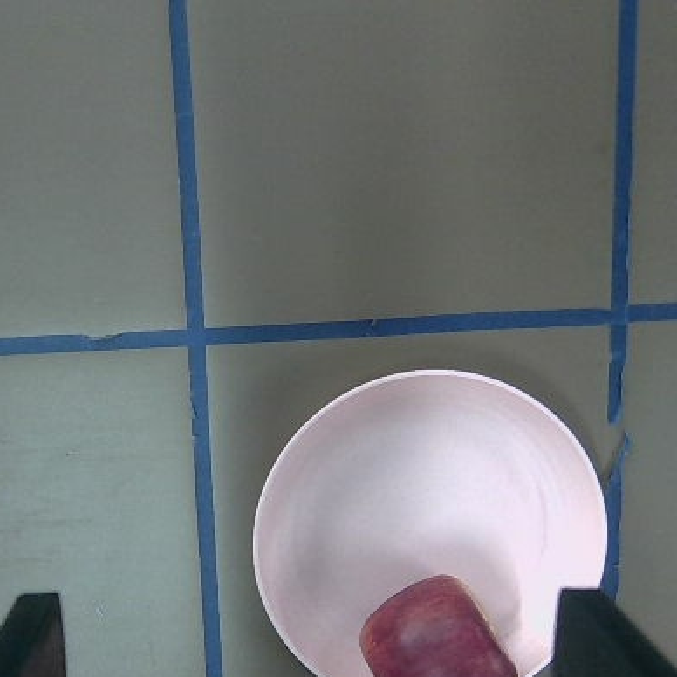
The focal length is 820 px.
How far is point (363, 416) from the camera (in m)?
0.46
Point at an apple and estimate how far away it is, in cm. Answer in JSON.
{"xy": [437, 651], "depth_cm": 42.0}
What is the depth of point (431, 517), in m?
0.48
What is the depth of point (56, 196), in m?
0.45
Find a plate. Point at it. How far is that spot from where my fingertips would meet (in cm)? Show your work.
Where the fingertips would meet: at (306, 613), depth ≈ 15.9 cm
Plate: at (426, 489), depth ≈ 47.4 cm
Ahead = object depth - fingertip depth = 47.4 - 15.9 = 31.5 cm
Right of the fingertips ≈ 9.2 cm
Down from the fingertips ≈ 0.4 cm
Distance = √(ahead² + right² + down²) = √(31.5² + 9.2² + 0.4²) = 32.8 cm
